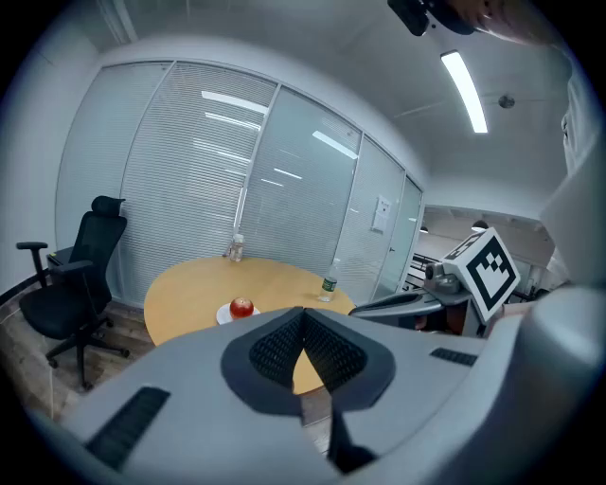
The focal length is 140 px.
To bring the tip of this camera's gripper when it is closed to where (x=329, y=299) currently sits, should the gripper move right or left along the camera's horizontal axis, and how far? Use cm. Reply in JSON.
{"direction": "right", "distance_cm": 11.7}

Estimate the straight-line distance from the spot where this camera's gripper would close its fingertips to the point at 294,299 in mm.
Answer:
545

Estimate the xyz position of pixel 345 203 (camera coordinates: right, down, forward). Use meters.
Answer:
(0.450, -0.417, 1.487)

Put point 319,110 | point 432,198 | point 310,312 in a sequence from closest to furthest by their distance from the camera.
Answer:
point 310,312
point 319,110
point 432,198

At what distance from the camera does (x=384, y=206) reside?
1803mm

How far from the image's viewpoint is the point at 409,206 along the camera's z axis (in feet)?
7.17

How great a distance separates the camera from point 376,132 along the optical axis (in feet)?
5.05

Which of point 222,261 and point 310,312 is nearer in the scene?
point 310,312

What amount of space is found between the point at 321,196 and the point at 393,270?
76.44 inches

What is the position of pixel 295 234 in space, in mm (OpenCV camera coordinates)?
(-70, -66, 1306)

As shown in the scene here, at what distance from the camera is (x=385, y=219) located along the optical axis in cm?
185.9

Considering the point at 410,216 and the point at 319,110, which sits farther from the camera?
the point at 410,216

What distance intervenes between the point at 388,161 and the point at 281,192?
1.67 metres

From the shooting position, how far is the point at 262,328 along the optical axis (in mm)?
75

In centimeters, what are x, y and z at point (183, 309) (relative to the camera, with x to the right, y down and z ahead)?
(-38.5, 21.7, 35.2)

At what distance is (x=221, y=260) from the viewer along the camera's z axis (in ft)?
2.73

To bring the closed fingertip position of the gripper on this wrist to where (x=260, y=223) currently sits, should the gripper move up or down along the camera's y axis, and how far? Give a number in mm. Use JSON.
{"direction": "up", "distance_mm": 208}

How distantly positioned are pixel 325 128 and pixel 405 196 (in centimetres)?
177.7

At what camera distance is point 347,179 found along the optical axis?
1.44 meters

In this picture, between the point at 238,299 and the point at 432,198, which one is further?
the point at 432,198

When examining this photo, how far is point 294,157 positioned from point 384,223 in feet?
4.94

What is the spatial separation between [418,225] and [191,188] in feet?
11.53

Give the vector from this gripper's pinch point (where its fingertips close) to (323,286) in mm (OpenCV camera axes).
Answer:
(87, 163, 555)

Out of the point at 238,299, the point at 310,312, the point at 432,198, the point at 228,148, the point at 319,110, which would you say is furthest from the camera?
the point at 432,198

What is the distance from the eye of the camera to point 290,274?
0.91m

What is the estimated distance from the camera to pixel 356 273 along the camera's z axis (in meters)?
1.78

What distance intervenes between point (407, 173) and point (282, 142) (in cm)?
215.4
